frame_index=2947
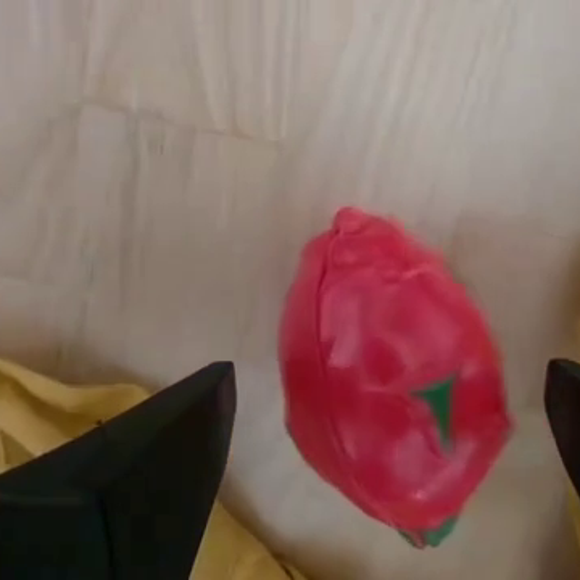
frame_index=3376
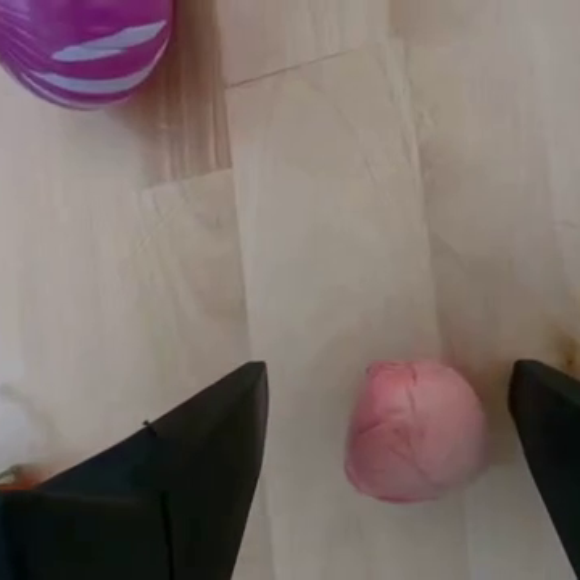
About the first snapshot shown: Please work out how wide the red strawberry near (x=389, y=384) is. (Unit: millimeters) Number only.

51

